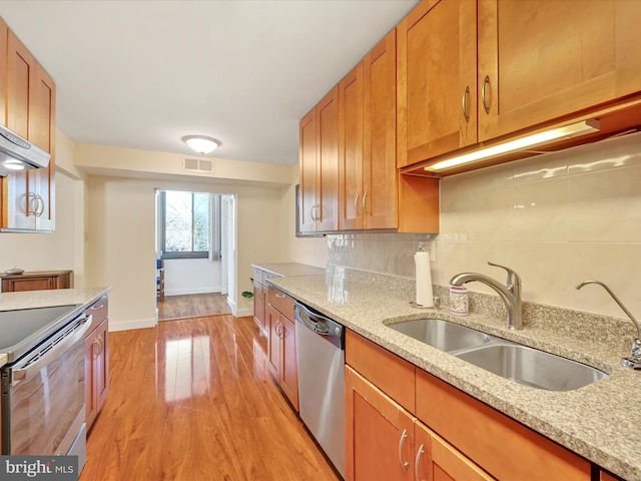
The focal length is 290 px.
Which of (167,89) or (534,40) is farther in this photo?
(167,89)

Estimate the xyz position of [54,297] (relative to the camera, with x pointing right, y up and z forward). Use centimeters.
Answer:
(-174, -37, 192)

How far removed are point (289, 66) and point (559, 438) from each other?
6.97 ft

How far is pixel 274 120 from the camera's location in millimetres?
2764

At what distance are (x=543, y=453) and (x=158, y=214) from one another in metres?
7.05

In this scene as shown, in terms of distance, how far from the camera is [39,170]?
6.17 ft

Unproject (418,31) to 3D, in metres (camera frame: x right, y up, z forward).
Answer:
(0.46, 0.98, 1.37)

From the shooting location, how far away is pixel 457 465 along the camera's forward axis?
2.66 feet

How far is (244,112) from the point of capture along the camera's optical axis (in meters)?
2.59

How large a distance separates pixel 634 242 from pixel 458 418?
83 cm

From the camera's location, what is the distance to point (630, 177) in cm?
97

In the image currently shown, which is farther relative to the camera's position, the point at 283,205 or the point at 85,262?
the point at 283,205

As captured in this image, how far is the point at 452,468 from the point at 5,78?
2564 millimetres

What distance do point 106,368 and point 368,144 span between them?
2401mm

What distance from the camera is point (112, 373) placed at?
9.01 feet

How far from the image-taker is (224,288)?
661cm

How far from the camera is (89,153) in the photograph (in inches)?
133

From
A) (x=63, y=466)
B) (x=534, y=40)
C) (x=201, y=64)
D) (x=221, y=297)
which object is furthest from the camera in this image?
(x=221, y=297)

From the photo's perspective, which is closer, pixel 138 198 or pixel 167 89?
pixel 167 89

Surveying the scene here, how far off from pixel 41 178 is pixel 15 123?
1.39 feet

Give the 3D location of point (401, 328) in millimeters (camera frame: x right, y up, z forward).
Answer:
(389, -423, 1415)

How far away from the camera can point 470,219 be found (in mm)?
1517

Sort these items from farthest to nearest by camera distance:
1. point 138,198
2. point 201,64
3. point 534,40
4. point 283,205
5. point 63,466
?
point 283,205
point 138,198
point 201,64
point 63,466
point 534,40
